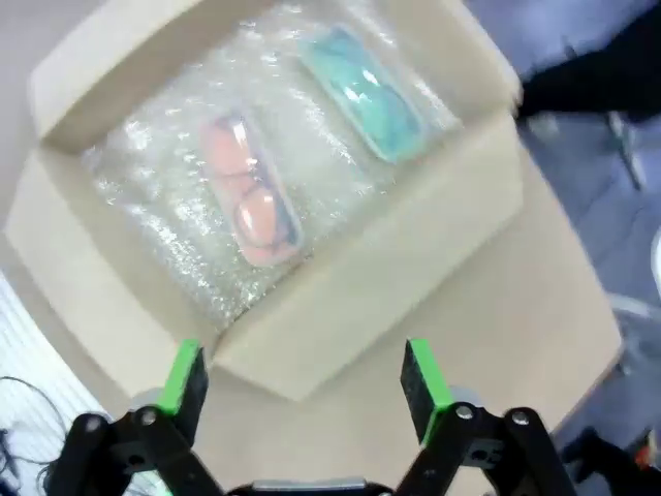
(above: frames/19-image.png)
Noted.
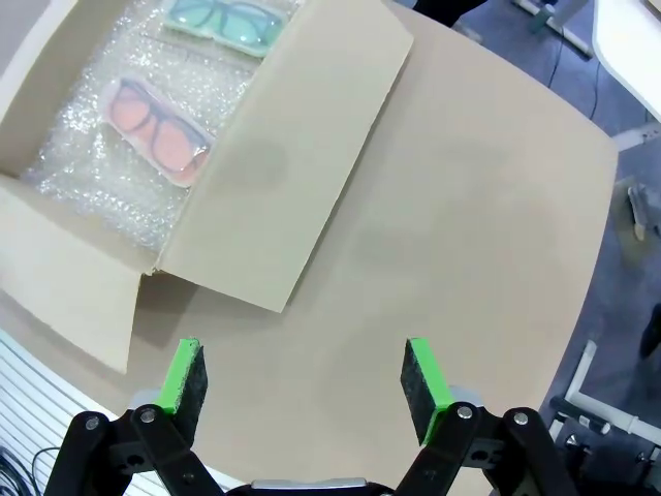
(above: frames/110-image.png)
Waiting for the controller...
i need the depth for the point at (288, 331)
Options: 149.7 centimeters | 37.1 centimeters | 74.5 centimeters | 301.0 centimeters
37.1 centimeters
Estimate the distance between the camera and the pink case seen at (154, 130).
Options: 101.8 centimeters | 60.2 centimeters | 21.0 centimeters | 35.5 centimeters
35.5 centimeters
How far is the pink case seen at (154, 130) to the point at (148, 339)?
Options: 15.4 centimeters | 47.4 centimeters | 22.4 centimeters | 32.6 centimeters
22.4 centimeters
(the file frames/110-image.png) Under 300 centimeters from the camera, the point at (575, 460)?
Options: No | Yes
Yes
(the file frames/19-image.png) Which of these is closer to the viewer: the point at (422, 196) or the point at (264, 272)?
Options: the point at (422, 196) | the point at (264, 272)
the point at (422, 196)
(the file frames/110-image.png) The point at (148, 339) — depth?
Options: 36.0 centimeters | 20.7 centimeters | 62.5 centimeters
36.0 centimeters
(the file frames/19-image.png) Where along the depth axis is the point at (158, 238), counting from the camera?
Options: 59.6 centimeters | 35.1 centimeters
35.1 centimeters
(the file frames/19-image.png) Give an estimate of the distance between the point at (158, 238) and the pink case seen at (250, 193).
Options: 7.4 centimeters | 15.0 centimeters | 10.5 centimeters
10.5 centimeters
